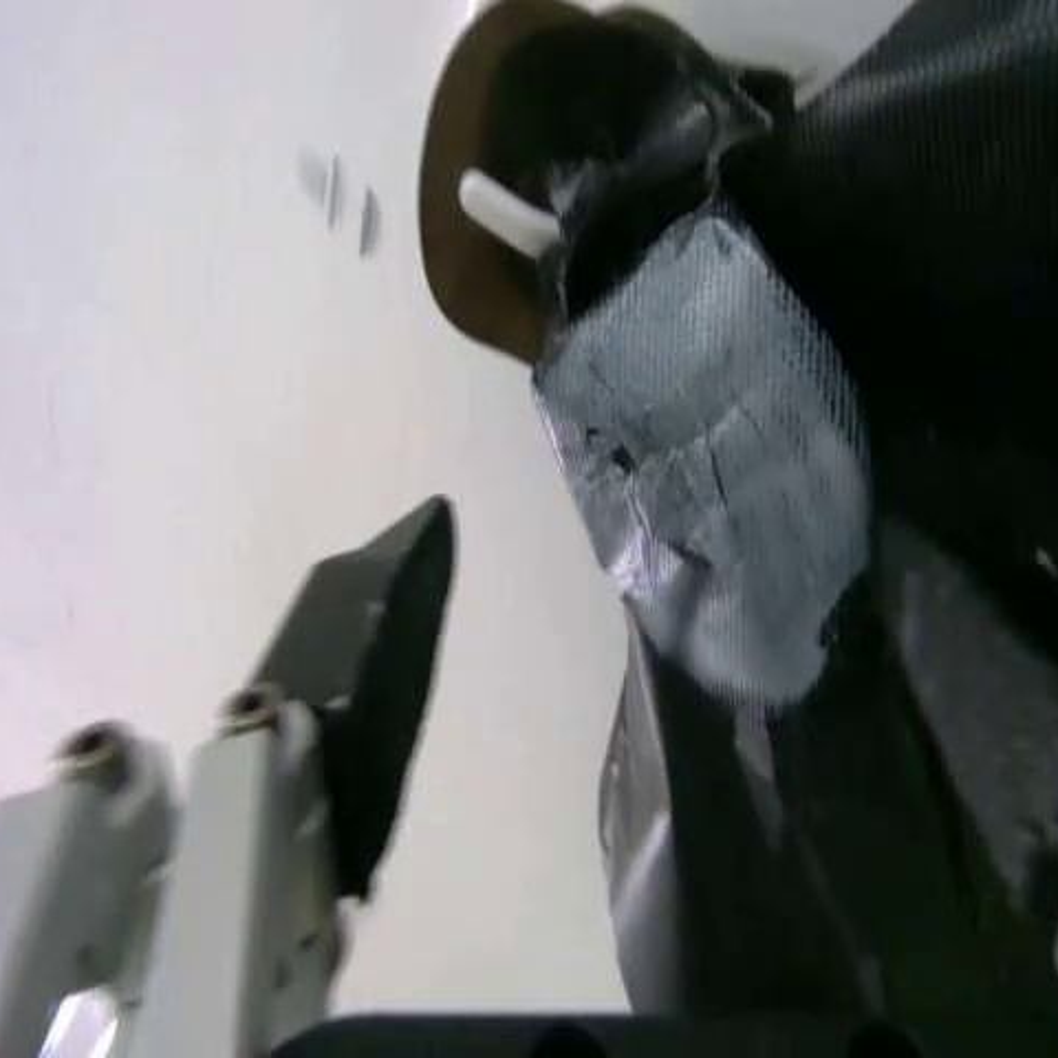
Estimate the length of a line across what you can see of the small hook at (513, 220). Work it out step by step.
Physical size ≈ 2.0 cm
Opposite edges: (459, 188), (552, 244)
Size in pixels = √((552 - 459)² + (244 - 188)²) = 109 px
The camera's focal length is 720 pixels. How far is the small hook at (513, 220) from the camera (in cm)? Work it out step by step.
Depth = focal length × physical size / size in pixels = 720 × 2.0 / 109 = 13.2 cm
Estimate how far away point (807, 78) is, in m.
0.146
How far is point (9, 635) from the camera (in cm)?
52.9
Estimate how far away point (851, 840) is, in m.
0.151
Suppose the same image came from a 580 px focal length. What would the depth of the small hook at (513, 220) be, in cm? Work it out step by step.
Depth = focal length × physical size / size in pixels = 580 × 2.0 / 109 = 10.6 cm
